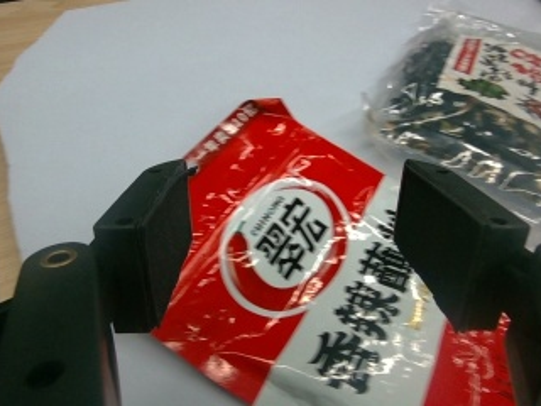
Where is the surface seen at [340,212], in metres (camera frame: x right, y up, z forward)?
(0.041, -0.005, 0.213)

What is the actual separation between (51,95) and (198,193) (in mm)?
156

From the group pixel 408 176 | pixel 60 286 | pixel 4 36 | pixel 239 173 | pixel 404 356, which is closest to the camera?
pixel 60 286

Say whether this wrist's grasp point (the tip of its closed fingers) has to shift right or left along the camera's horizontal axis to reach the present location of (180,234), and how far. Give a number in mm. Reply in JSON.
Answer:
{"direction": "left", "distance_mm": 29}

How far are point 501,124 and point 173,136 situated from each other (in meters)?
0.216

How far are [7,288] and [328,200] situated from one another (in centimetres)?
18.0

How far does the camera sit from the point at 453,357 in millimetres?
158

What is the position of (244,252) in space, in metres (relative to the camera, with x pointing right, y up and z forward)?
(-0.013, -0.026, 0.189)

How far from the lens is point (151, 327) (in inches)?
3.11

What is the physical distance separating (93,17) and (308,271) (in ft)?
1.020

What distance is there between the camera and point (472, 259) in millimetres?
77

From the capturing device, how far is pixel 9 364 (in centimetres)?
5.0

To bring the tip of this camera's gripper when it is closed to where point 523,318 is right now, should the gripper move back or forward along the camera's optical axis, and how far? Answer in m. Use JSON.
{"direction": "back", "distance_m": 0.038}

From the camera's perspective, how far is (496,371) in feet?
0.505

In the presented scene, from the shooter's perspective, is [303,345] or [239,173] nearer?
[303,345]

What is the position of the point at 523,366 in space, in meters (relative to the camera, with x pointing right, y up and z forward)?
(0.047, -0.030, 0.068)

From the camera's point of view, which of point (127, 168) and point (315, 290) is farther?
point (127, 168)

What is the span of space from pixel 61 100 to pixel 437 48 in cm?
29.2

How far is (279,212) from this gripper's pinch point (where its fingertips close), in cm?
9.9

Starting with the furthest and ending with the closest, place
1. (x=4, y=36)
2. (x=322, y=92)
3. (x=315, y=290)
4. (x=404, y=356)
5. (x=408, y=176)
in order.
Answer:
1. (x=4, y=36)
2. (x=322, y=92)
3. (x=315, y=290)
4. (x=404, y=356)
5. (x=408, y=176)

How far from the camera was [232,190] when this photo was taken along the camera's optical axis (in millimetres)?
205

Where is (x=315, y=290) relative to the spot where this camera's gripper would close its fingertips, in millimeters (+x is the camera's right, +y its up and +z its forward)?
(17, -48, 75)

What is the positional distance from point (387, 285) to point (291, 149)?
0.320 ft

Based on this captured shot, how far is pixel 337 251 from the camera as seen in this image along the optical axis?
0.650 ft

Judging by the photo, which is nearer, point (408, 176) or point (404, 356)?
point (408, 176)

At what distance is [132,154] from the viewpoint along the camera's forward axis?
236mm

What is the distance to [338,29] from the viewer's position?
352 mm
